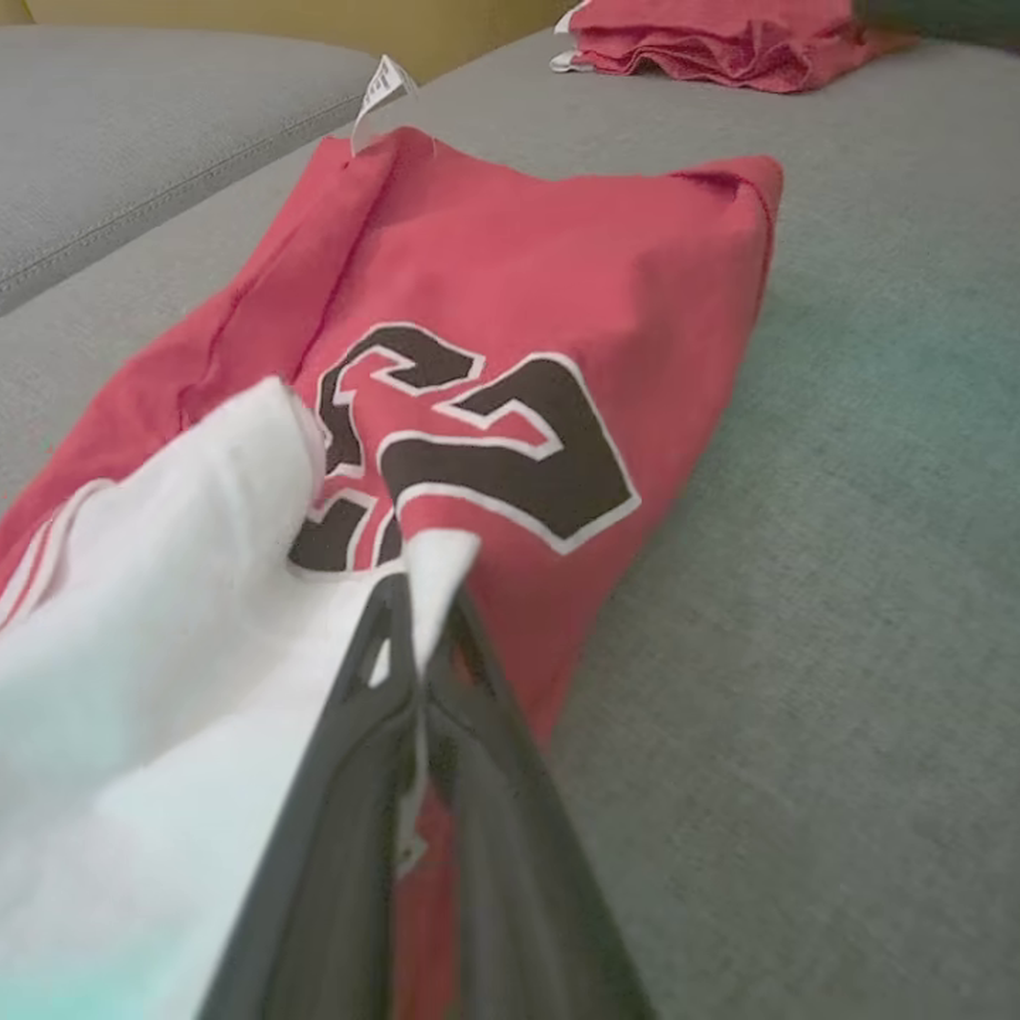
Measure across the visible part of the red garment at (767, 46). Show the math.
Actual size: about 16.9 cm
Opposite edges: (577, 46), (903, 46)
Size in pixels = 903 - 577 = 326 px
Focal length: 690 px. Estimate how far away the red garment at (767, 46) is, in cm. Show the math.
Distance from the camera = focal length * actual size / size in pixels = 690 * 16.9 / 326 = 35.8 cm
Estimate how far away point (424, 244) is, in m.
0.223
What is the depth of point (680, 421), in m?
0.164
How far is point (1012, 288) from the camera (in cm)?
21.9
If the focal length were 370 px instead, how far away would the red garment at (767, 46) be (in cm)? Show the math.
Distance from the camera = focal length * actual size / size in pixels = 370 * 16.9 / 326 = 19.2 cm
